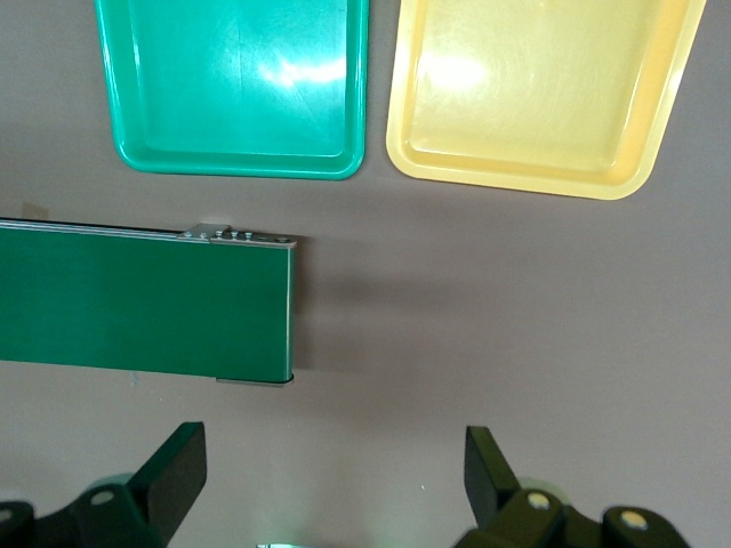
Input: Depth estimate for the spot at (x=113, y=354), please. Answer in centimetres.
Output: roughly 47 cm
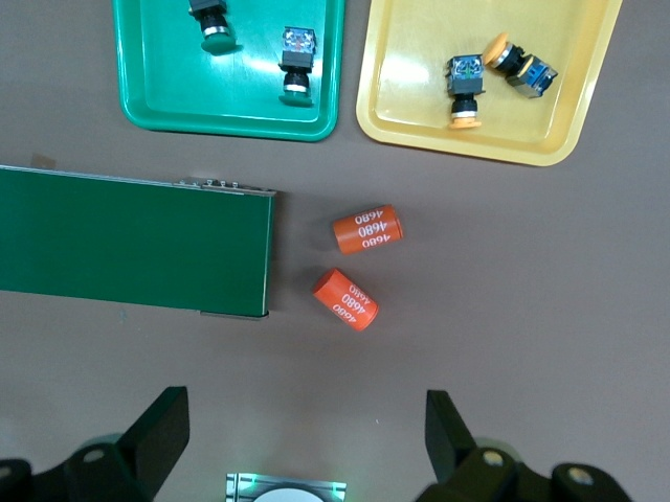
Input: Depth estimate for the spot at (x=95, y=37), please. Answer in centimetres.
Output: roughly 47 cm
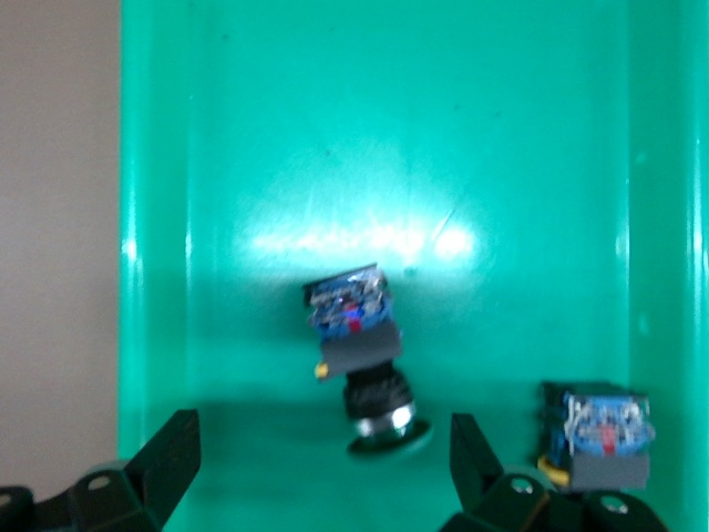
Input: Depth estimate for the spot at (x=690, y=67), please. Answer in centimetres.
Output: roughly 18 cm
